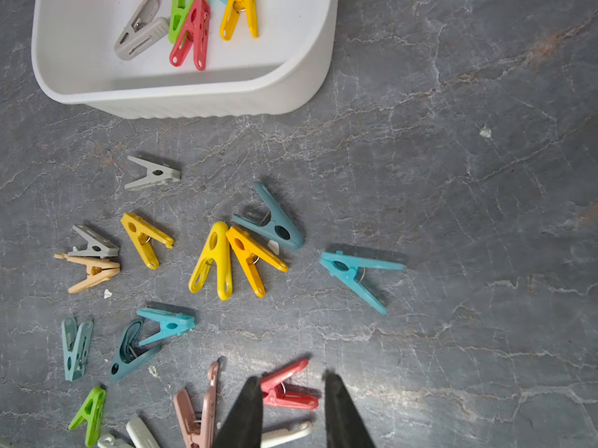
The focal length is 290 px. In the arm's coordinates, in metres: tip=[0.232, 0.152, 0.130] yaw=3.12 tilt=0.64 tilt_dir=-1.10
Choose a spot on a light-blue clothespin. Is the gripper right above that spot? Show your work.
Light-blue clothespin: at (342, 266)
Spot straight below the gripper: (344, 321)
Offset right in the picture: about 0.000 m
Offset up in the picture: about 0.038 m
Picture right, in the arm's axes = (cos(yaw), sin(yaw)) = (cos(3.12), sin(3.12)) = (-1.000, 0.022)
Picture up, in the arm's axes = (-sin(yaw), cos(yaw)) = (-0.022, -1.000)
Move = offset right * picture right + offset up * picture up = 0.000 * (-1.000, 0.022) + 0.038 * (-0.022, -1.000) = (-0.001, -0.038) m
New position = tip + move = (0.232, 0.152) + (-0.001, -0.038) = (0.231, 0.114) m
Length of the move = sqrt((-0.001)^2 + (-0.038)^2) = 0.038 m
Lined up (within 0.02 m)? 0.038 >= 0.02, so no
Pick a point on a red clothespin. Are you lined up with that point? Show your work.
Red clothespin: at (280, 397)
Spot straight below the gripper: (344, 321)
Offset right in the picture: about -0.047 m
Offset up in the picture: about -0.053 m
Picture right, in the arm's axes = (cos(yaw), sin(yaw)) = (cos(3.12), sin(3.12)) = (-1.000, 0.022)
Picture up, in the arm's axes = (-sin(yaw), cos(yaw)) = (-0.022, -1.000)
Move = offset right * picture right + offset up * picture up = -0.047 * (-1.000, 0.022) + (-0.053) * (-0.022, -1.000) = (0.048, 0.052) m
New position = tip + move = (0.232, 0.152) + (0.048, 0.052) = (0.280, 0.204) m
Length of the move = sqrt(0.048^2 + 0.052^2) = 0.071 m
Lined up (within 0.02 m)? 0.071 >= 0.02, so no
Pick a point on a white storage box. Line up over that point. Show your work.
White storage box: at (75, 63)
Spot straight below the gripper: (344, 321)
Offset right in the picture: about -0.224 m
Offset up in the picture: about 0.198 m
Picture right, in the arm's axes = (cos(yaw), sin(yaw)) = (cos(3.12), sin(3.12)) = (-1.000, 0.022)
Picture up, in the arm's axes = (-sin(yaw), cos(yaw)) = (-0.022, -1.000)
Move = offset right * picture right + offset up * picture up = -0.224 * (-1.000, 0.022) + 0.198 * (-0.022, -1.000) = (0.220, -0.203) m
New position = tip + move = (0.232, 0.152) + (0.220, -0.203) = (0.452, -0.051) m
Length of the move = sqrt(0.220^2 + (-0.203)^2) = 0.299 m
Already lined up (within 0.02 m)? 0.299 >= 0.02, so no
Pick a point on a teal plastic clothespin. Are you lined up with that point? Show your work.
Teal plastic clothespin: at (175, 322)
Spot straight below the gripper: (344, 321)
Offset right in the picture: about -0.139 m
Offset up in the picture: about -0.009 m
Picture right, in the arm's axes = (cos(yaw), sin(yaw)) = (cos(3.12), sin(3.12)) = (-1.000, 0.022)
Picture up, in the arm's axes = (-sin(yaw), cos(yaw)) = (-0.022, -1.000)
Move = offset right * picture right + offset up * picture up = -0.139 * (-1.000, 0.022) + (-0.009) * (-0.022, -1.000) = (0.139, 0.006) m
New position = tip + move = (0.232, 0.152) + (0.139, 0.006) = (0.371, 0.158) m
Length of the move = sqrt(0.139^2 + 0.006^2) = 0.139 m
Lined up (within 0.02 m)? 0.139 >= 0.02, so no
